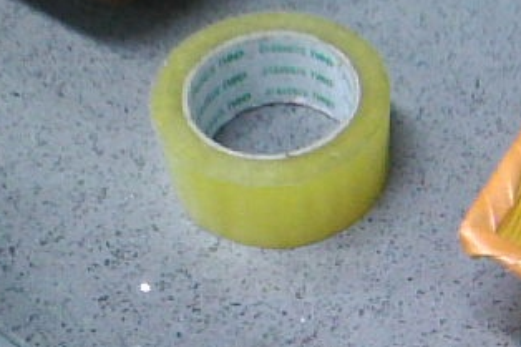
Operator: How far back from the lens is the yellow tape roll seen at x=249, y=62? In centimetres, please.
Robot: 40.8
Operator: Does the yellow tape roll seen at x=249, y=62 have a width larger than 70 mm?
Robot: Yes.
